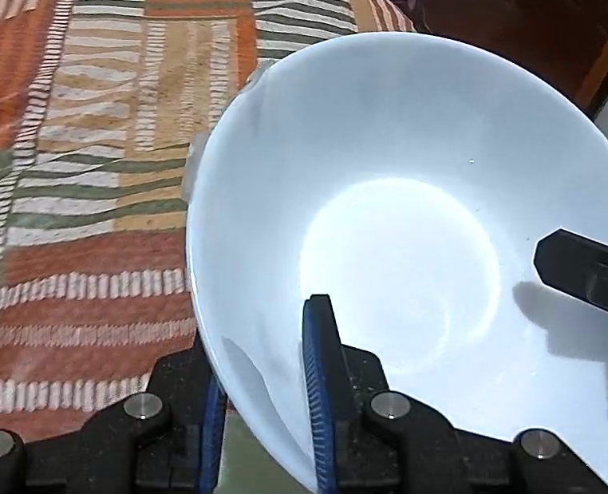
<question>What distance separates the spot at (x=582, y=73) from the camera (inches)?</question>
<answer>approx. 69.9 inches</answer>
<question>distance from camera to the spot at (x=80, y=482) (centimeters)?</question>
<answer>approx. 6.1 centimeters</answer>
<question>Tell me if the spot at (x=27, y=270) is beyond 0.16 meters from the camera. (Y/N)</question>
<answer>Y</answer>
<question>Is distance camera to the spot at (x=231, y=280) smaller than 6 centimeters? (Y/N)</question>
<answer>N</answer>
